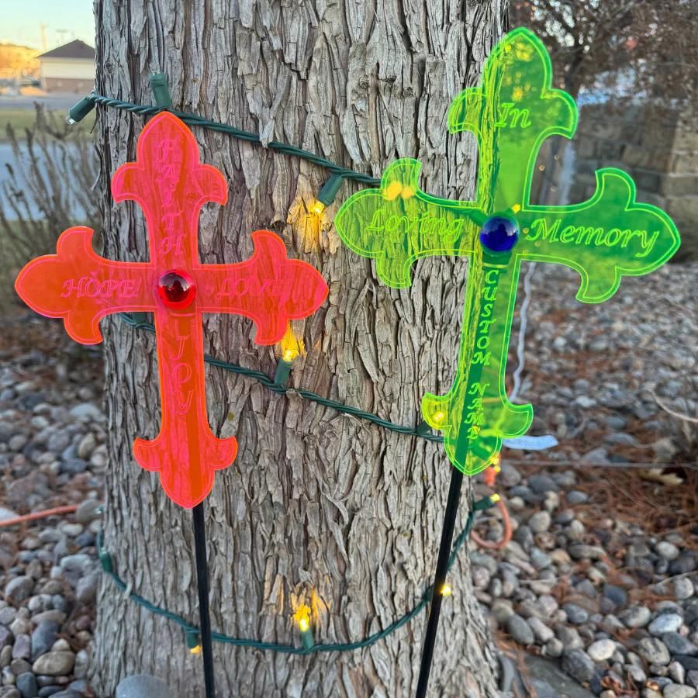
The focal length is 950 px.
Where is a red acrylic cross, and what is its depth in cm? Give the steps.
Location: (173, 295)
Edge pixels: (151, 122), (201, 500)
Apparent size = √((201 - 151)² + (500 - 122)²) = 381 px
Real size ≈ 20.9 cm
Depth = focal length × real size / apparent size = 950 × 20.9 / 381 = 52.1 cm
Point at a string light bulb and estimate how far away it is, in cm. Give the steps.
Location: (286, 357)
Edge pixels: (279, 385), (290, 326)
Apparent size = √((290 - 279)² + (385 - 326)²) = 60 px
Real size ≈ 3.7 cm
Depth = focal length × real size / apparent size = 950 × 3.7 / 60 = 58.6 cm
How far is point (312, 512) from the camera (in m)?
0.643
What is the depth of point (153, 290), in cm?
52.0
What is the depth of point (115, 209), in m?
0.607
